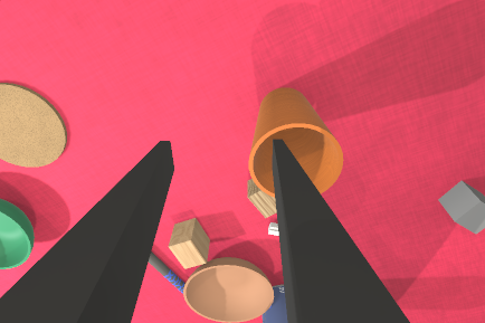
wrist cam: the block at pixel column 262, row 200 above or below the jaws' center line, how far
down 15.5 cm
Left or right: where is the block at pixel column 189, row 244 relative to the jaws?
left
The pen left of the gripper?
yep
